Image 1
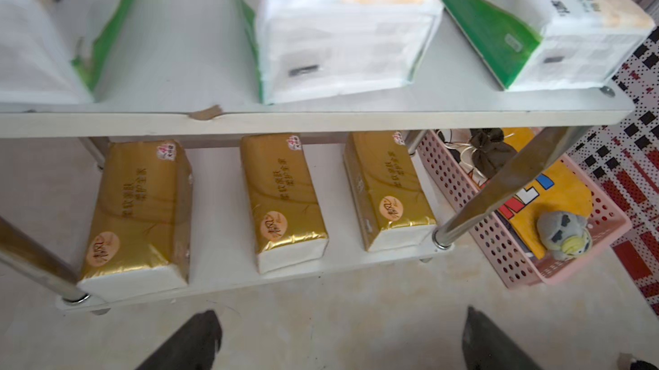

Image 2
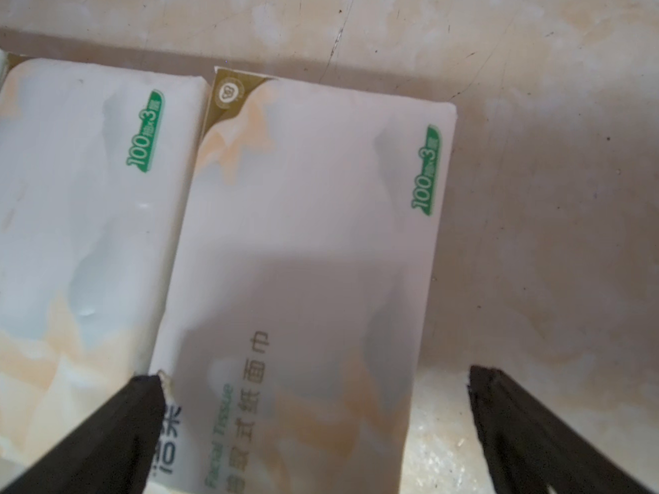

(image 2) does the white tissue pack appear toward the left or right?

Left.

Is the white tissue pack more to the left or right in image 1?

Right.

